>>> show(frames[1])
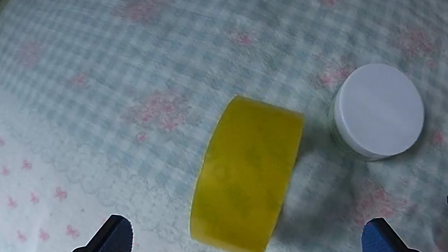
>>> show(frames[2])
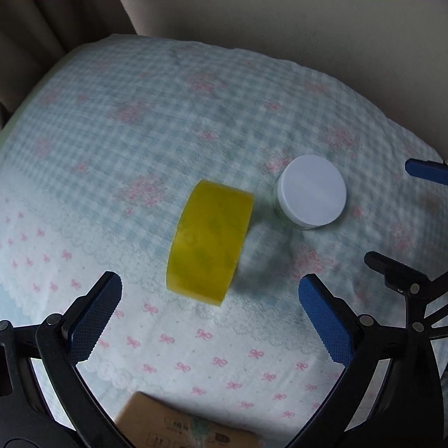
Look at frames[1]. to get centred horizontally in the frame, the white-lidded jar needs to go left.
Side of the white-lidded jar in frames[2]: right.
